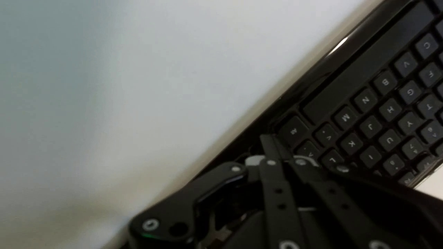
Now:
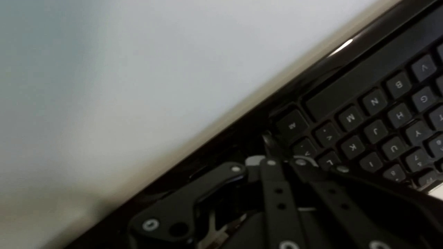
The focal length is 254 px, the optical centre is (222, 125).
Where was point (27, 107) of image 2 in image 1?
[54, 143]
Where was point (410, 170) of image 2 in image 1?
[407, 158]
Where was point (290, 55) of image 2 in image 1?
[283, 68]
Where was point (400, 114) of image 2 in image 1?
[391, 108]
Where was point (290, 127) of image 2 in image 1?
[292, 132]
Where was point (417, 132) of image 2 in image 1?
[409, 123]
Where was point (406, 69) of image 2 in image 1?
[390, 67]
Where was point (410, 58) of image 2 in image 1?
[392, 57]
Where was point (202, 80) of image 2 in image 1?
[207, 100]
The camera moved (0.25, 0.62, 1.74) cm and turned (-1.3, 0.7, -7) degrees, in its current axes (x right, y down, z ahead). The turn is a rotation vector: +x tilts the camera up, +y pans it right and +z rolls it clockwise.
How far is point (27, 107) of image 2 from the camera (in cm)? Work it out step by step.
In image 1: (54, 143)
Lens distortion: small
Without the rotation = (54, 143) rotated by (1.3, -0.7, 7) degrees = (49, 116)
Disparity in x = 49 - 27 = 22 px
Pixels from centre = 49 - 222 = -173 px
Depth = (focal length × move right - pixels from centre × move ahead) / disparity = (254 × 0.25 - (-173) × 1.74) / 22 = (63.5 - (-301.02)) / 22 = 364.52 / 22 = 16.6 cm
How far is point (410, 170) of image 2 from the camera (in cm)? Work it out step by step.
In image 1: (407, 158)
Lens distortion: small
Without the rotation = (407, 158) rotated by (1.3, -0.7, 7) degrees = (397, 174)
Disparity in x = 397 - 410 = -13 px
Pixels from centre = 397 - 222 = 175 px
Depth = (focal length × move right - pixels from centre × move ahead) / disparity = (254 × 0.25 - 175 × 1.74) / (-13) = (63.5 - 304.5) / (-13) = -241 / (-13) = 18.5 cm
